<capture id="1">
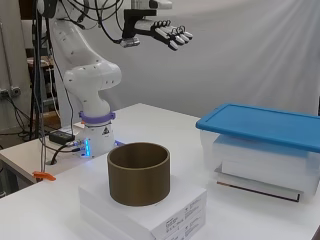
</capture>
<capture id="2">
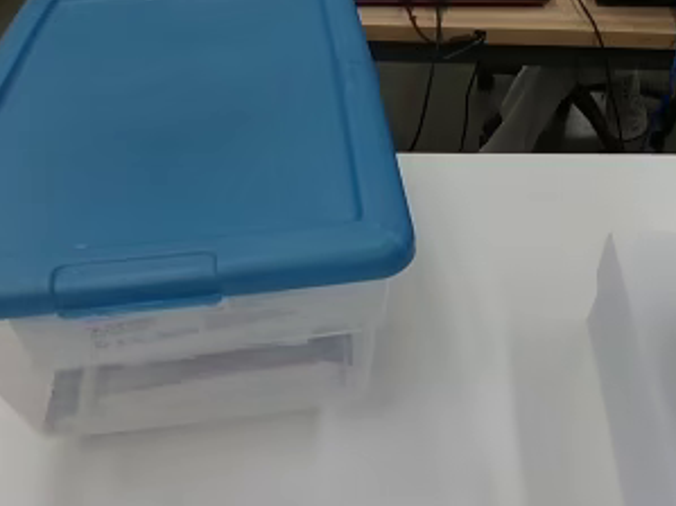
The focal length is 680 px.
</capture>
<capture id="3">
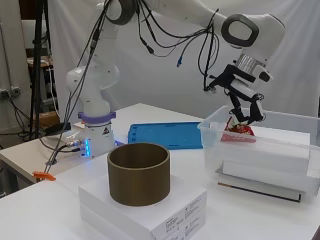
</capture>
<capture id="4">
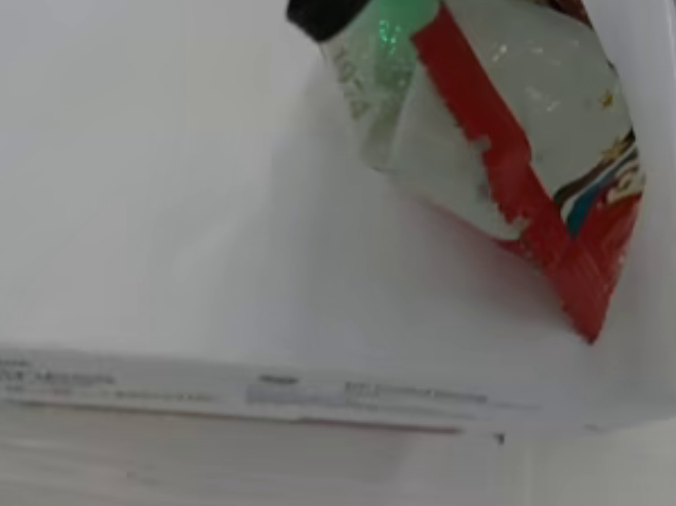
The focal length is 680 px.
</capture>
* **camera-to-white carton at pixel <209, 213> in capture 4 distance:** 6.2 inches
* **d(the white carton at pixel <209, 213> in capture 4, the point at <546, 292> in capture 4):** 3.2 inches
